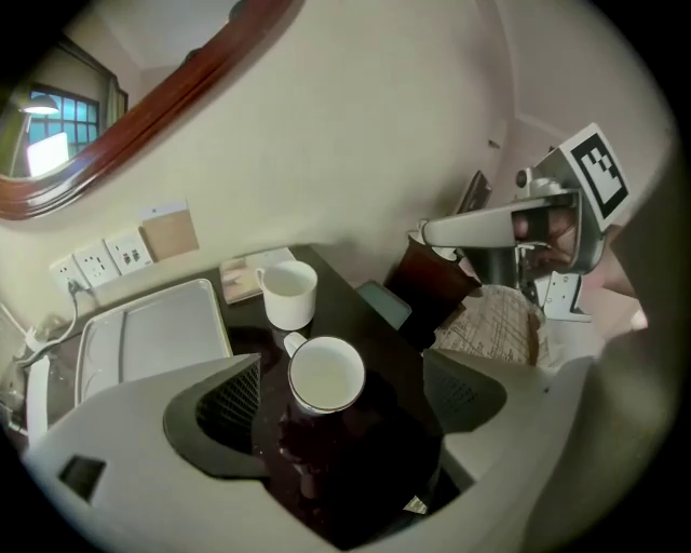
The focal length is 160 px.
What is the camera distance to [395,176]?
1.830 ft

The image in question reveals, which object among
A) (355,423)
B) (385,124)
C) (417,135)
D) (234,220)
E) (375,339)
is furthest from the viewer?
(417,135)

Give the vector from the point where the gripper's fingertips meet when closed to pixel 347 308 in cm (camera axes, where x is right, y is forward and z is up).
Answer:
(0.4, 22.5, -1.9)

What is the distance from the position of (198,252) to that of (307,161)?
33.1 centimetres

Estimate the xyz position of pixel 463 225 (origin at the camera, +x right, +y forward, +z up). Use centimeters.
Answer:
(9.1, 10.1, 3.6)

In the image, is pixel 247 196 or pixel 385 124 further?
pixel 385 124

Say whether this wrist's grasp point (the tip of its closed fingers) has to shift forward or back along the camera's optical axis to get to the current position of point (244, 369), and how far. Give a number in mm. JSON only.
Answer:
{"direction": "back", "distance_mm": 35}

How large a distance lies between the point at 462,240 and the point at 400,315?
1.936ft

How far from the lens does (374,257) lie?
83.0 centimetres

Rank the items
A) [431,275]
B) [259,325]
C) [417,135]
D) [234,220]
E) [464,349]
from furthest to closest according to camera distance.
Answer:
[464,349] > [431,275] > [417,135] > [234,220] > [259,325]

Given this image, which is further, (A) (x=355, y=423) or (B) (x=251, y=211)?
(B) (x=251, y=211)

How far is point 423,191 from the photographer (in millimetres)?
754

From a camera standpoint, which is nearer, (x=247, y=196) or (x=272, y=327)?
(x=272, y=327)

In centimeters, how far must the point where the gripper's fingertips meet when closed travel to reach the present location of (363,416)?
17.3

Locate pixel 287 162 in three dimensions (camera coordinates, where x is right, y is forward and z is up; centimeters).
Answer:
(-12.1, 31.5, 25.2)

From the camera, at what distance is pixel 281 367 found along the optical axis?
220mm

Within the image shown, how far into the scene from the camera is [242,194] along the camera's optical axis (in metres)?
0.30

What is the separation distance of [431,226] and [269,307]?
0.23 m

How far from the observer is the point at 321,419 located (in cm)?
17.7

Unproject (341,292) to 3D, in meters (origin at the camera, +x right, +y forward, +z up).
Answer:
(0.000, 0.366, -0.041)

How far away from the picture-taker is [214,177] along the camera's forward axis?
24.0cm

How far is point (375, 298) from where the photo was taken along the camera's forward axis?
0.69m

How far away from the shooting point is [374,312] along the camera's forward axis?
0.34 meters

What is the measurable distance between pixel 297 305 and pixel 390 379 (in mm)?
195

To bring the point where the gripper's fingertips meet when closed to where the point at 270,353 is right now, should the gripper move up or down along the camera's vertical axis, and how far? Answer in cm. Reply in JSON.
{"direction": "down", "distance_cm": 7.4}

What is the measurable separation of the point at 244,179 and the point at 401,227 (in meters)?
0.76
